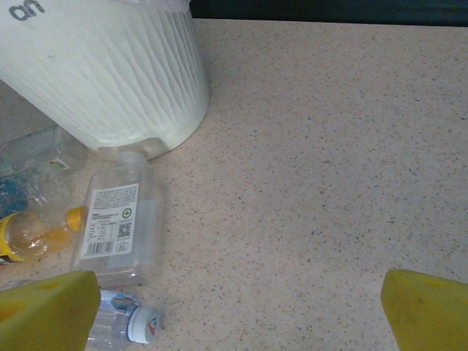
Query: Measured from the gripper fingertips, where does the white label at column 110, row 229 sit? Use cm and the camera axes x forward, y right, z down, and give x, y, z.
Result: 22.4, -14.0, 2.3
